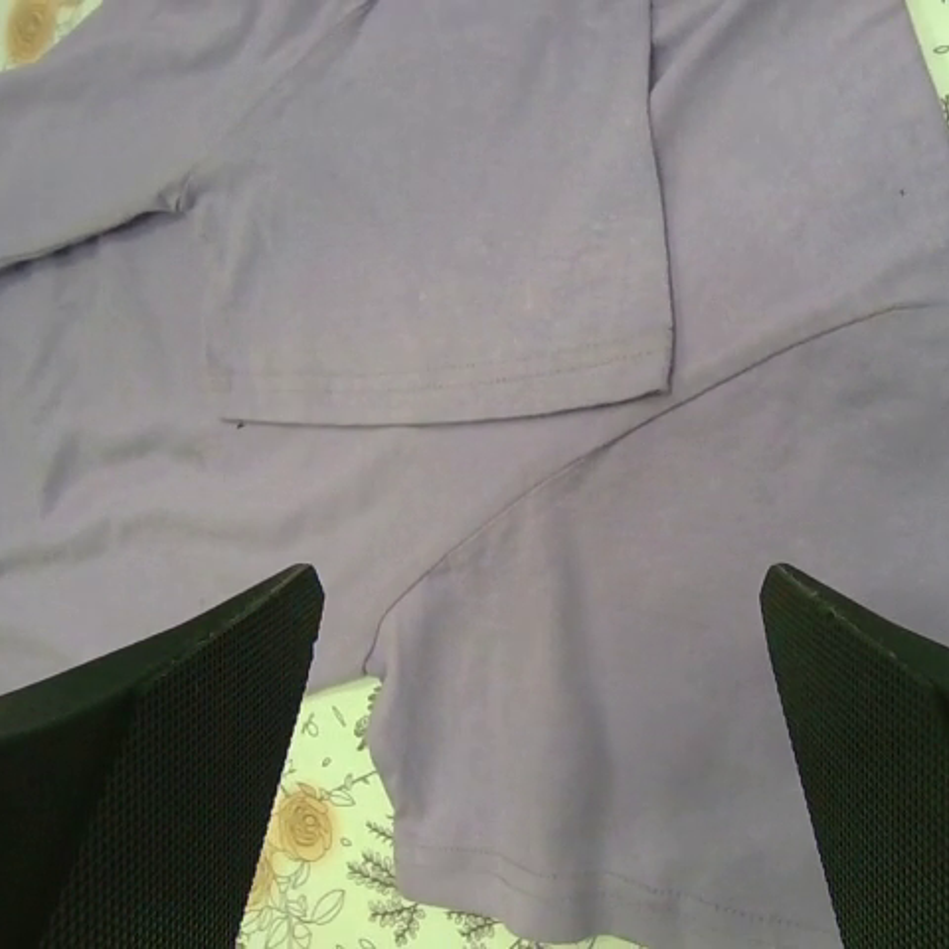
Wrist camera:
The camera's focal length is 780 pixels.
distance left right from fingers to the cloth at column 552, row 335, in centimetres?
right 0.3
How far are the pincers' tips from the sleeve at column 78, row 143, in centimetres?
35.8
How much more must the gripper move forward for its fingers to be level with the cloth, in centimetres?
11.8
